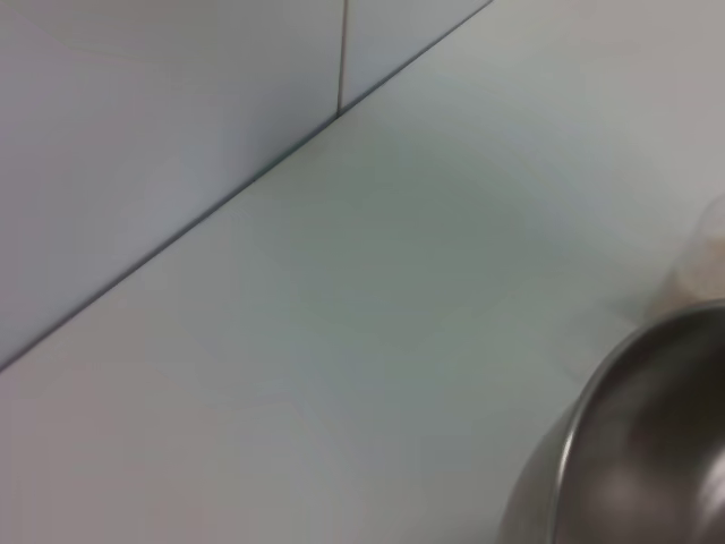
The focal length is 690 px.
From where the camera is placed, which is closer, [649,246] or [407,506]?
[407,506]

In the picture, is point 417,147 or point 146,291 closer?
point 146,291

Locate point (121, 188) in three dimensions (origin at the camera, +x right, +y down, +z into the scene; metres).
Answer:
(-0.114, -0.042, 0.340)

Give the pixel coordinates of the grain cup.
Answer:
(707, 258)

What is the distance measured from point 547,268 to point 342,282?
0.122m

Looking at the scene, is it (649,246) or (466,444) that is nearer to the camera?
(466,444)

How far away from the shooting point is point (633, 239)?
0.426 meters

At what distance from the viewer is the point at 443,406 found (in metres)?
0.352

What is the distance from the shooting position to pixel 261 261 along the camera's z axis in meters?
0.398

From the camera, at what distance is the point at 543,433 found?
347mm

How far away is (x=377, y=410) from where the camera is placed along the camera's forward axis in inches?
13.70

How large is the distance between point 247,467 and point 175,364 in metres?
0.068

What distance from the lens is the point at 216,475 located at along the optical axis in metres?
0.325

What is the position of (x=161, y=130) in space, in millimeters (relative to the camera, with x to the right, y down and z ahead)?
(-94, -70, 337)

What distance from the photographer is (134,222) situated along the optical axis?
1.194ft

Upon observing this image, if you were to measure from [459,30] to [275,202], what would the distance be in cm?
22.5

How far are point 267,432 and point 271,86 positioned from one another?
0.189 m

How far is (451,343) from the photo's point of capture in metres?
0.374
